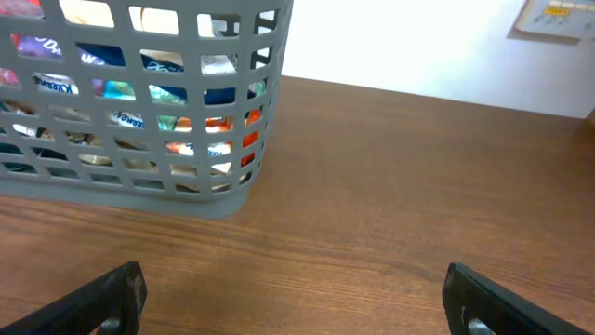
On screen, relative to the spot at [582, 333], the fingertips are higher.
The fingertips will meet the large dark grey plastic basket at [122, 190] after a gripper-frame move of 0.158 m left, 0.062 m down and 0.166 m forward.
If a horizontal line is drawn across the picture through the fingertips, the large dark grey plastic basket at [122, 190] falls above it.
